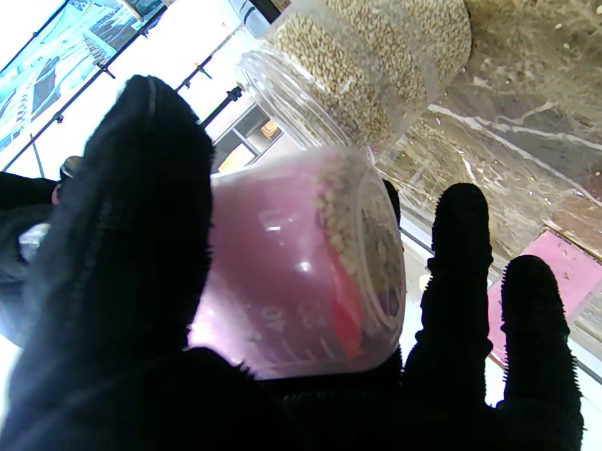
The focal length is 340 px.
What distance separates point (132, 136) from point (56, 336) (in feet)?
0.114

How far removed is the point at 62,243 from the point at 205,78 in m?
1.826

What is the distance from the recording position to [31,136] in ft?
6.234

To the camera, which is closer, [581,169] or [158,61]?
[581,169]

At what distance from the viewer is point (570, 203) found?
198mm

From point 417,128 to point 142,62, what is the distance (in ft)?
6.230

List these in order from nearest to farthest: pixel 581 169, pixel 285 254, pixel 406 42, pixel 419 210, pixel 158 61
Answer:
pixel 285 254 < pixel 406 42 < pixel 581 169 < pixel 419 210 < pixel 158 61

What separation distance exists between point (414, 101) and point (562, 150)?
0.294ft

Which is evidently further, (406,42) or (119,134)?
(406,42)

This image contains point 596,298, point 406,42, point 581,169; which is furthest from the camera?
point 596,298

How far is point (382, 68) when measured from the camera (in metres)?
0.139

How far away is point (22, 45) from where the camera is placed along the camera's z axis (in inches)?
89.98

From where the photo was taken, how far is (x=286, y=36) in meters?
0.142

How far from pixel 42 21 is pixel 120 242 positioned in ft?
9.553

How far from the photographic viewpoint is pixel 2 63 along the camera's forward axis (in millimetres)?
2327

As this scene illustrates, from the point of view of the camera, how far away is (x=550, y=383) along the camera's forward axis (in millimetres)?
101

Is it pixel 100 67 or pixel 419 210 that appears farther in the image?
pixel 100 67

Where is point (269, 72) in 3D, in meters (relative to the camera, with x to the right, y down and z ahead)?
(-0.013, -0.064, 0.147)

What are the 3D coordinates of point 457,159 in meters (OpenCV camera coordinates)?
(0.129, -0.055, 0.270)

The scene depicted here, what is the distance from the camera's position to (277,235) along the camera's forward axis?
3.40 inches

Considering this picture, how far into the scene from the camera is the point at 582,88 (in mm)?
131

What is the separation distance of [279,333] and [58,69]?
7.953 ft

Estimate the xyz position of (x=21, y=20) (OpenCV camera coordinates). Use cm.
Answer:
(-165.6, -122.2, 223.7)
